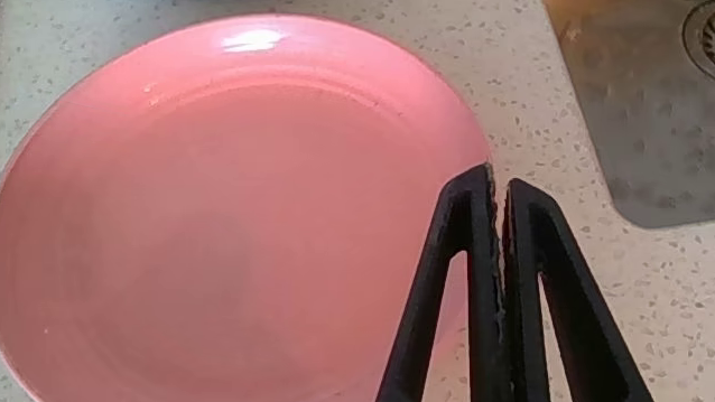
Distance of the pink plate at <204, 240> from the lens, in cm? It's roughly 32 cm from the lens.
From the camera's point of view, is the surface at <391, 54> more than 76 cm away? No.
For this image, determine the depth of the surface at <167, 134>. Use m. 0.34 m.
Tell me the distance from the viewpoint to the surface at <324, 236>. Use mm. It's about 310 mm away.
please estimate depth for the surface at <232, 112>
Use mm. About 347 mm.
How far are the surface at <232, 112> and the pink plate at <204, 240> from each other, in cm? The distance is about 7 cm.
